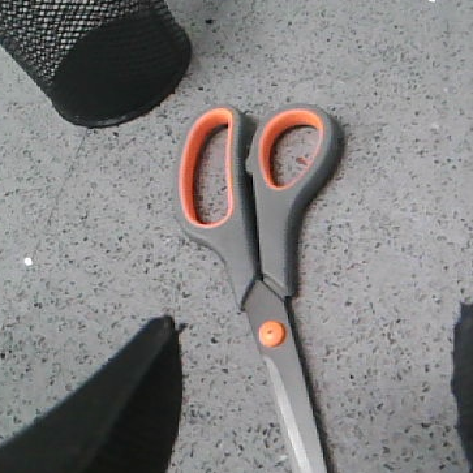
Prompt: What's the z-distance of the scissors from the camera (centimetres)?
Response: 26.7 cm

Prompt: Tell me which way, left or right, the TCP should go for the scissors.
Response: left

